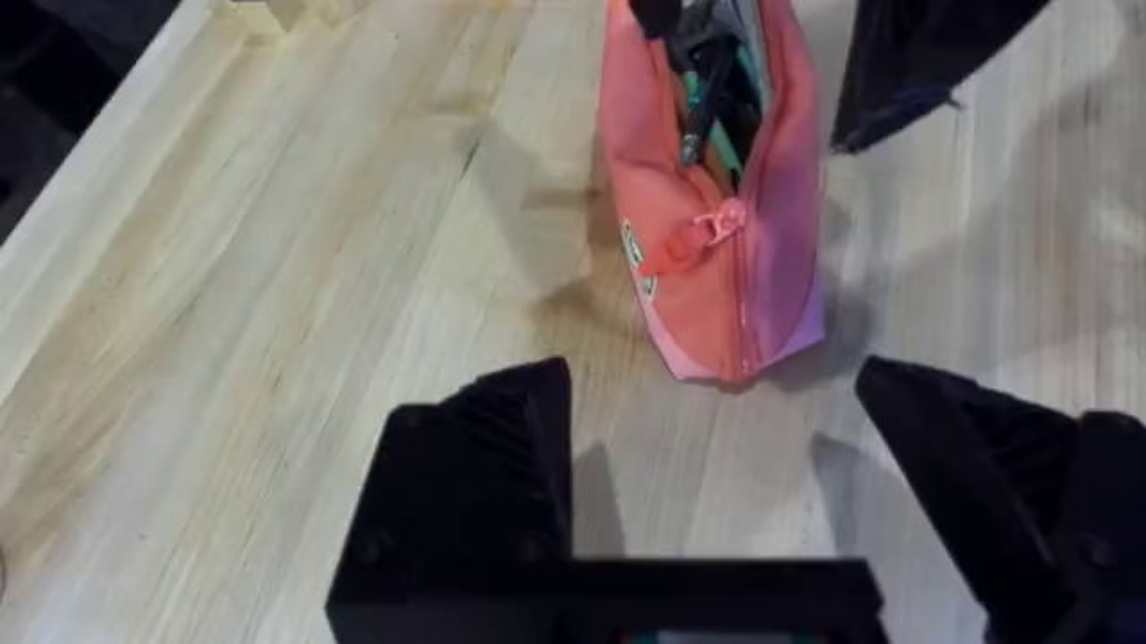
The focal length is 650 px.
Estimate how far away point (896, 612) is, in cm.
26.6
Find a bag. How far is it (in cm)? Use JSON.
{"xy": [722, 251], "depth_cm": 26.4}
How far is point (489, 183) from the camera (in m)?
0.401
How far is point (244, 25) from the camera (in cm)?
51.4
